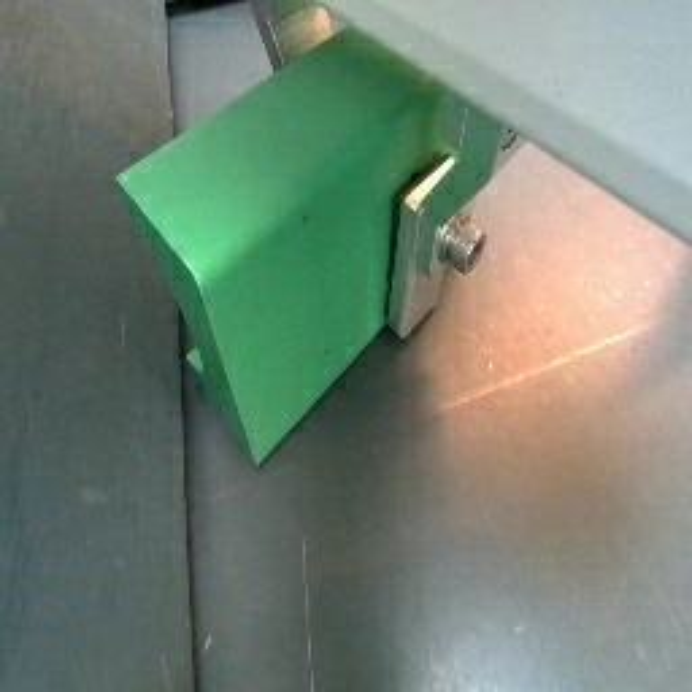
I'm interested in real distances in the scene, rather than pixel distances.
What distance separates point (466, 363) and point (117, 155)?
13.6 cm

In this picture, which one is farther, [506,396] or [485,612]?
[506,396]

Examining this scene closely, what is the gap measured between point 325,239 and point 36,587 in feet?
0.26

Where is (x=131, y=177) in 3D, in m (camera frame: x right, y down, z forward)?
(-0.047, -0.029, 0.094)

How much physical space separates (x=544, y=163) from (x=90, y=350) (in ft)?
0.60

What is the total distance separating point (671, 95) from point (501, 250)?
10.9 centimetres

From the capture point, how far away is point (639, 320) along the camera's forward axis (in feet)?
0.47

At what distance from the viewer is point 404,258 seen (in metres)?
0.12

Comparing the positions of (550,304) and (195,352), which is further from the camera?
(550,304)

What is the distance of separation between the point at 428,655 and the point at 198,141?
0.10 meters

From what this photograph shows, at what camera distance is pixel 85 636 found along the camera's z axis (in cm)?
8.1

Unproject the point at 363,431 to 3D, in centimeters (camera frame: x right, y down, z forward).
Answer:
(0.8, 1.8, 12.7)

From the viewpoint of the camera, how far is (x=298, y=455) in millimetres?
124

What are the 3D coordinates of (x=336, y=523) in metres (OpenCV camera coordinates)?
(0.000, 0.035, 0.114)

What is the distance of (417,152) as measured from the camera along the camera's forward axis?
0.380 ft

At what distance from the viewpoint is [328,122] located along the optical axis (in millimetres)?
101

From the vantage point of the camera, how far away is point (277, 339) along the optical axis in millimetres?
108

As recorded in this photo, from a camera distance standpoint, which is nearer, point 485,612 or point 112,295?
point 485,612

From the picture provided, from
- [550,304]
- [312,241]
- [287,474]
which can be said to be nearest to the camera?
[312,241]

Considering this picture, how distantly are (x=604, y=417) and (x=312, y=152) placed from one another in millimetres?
103

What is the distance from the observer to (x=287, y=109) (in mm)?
104

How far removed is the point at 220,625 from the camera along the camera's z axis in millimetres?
103

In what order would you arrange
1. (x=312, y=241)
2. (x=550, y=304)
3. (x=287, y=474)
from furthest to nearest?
(x=550, y=304) > (x=287, y=474) > (x=312, y=241)
